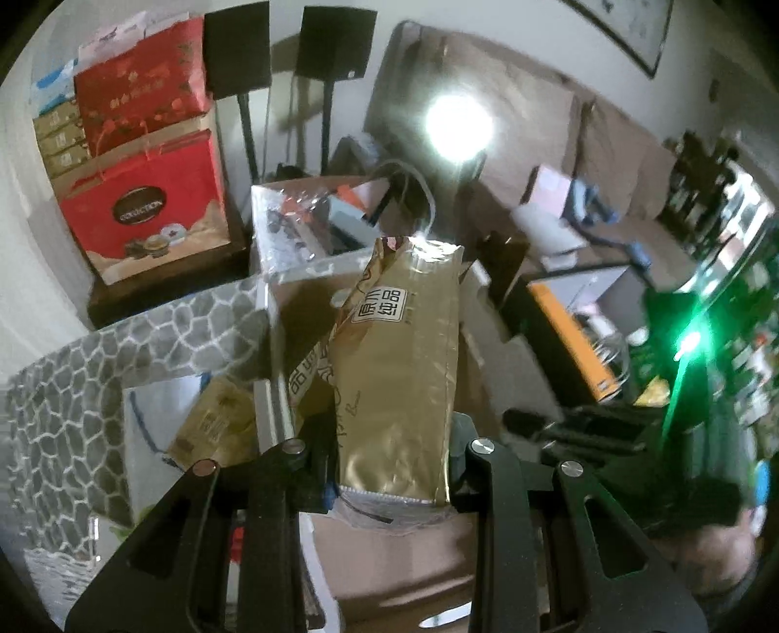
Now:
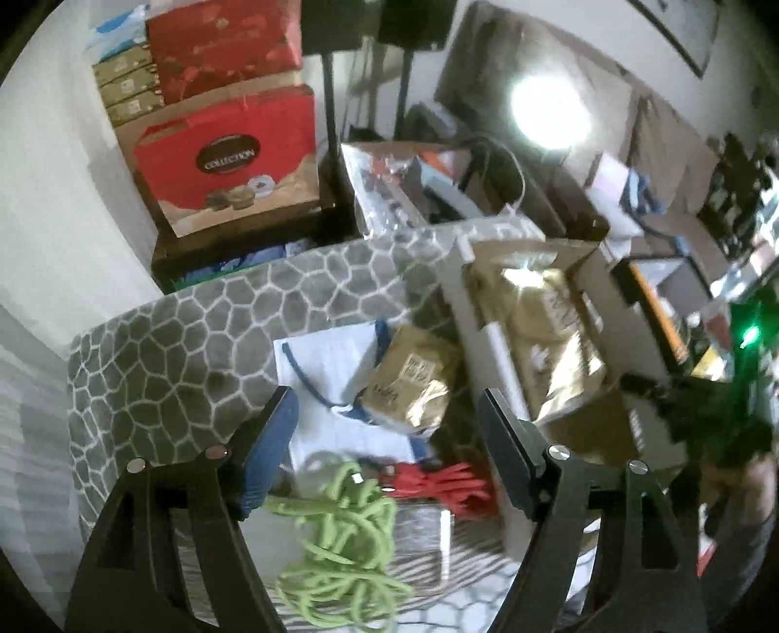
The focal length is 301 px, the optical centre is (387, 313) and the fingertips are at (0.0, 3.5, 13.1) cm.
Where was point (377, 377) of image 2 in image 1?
[184, 429]
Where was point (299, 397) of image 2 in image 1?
[137, 441]
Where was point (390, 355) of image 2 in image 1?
[197, 408]
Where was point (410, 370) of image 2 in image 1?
[205, 426]
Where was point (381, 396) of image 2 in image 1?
[180, 448]
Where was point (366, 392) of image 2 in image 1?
[172, 443]
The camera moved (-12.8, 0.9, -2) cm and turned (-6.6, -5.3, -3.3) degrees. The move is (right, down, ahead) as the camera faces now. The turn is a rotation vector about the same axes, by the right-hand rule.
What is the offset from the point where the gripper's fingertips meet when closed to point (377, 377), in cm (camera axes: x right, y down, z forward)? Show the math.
Match in image 1: (184, 429)
Lens distortion: too large to triangulate
Depth by eye ≈ 20.5 cm
Right of the camera = (x − centre x) × depth / focal length = (377 − 387) × 20.5 / 301 = -0.7 cm
Down from the camera = (y − centre y) × depth / focal length = (377 − 313) × 20.5 / 301 = 4.4 cm
Offset = (right, down, depth) − fingertips = (-0.7, 4.4, 20.5) − (0.0, 3.5, 13.1) = (-0.7, 0.9, 7.4) cm
Between the fingers? no
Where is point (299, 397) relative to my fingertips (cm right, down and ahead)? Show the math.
Match in image 1: (137, 441)
Lens distortion: too large to triangulate
Depth by eye ≈ 21.6 cm
Right of the camera ≈ -6.7 cm
Down from the camera ≈ 6.4 cm
Offset = (right, down, depth) − fingertips = (-6.7, 6.4, 21.6) − (0.0, 3.5, 13.1) = (-6.7, 2.9, 8.5) cm
Between the fingers? no
